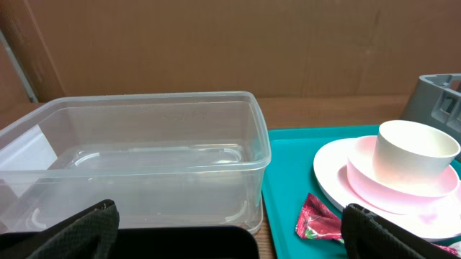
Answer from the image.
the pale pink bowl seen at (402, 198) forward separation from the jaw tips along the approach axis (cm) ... 12.7
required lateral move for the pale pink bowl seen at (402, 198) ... right
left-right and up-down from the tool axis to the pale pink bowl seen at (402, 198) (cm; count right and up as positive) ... 19.1, -10.9
